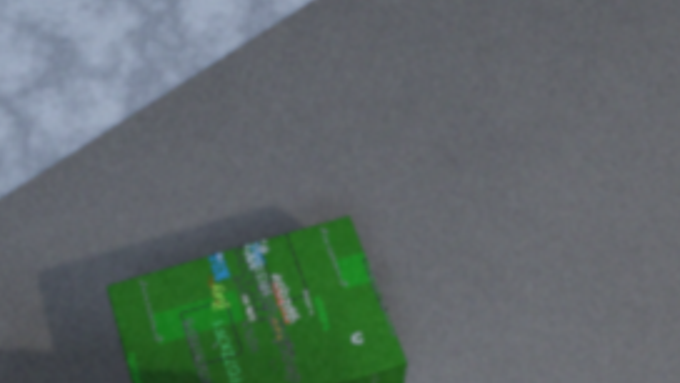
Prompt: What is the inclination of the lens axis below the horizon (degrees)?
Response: About 58 deg

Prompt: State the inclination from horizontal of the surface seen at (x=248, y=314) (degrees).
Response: About 0 deg

